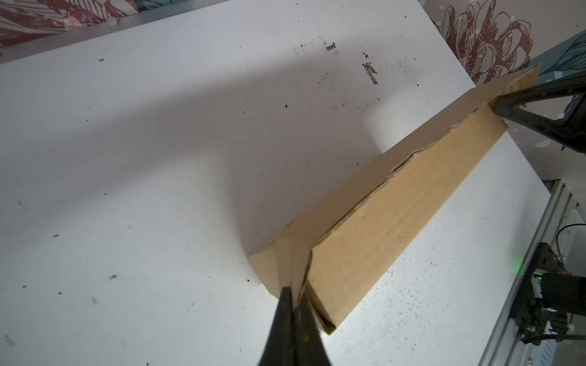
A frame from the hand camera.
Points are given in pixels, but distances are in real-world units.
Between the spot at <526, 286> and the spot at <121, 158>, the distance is 71.8 cm.
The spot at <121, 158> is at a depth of 24.7 cm.
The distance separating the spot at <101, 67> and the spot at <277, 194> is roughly 27.3 cm.
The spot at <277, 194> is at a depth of 29.8 cm.
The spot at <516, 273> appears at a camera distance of 41.5 cm.
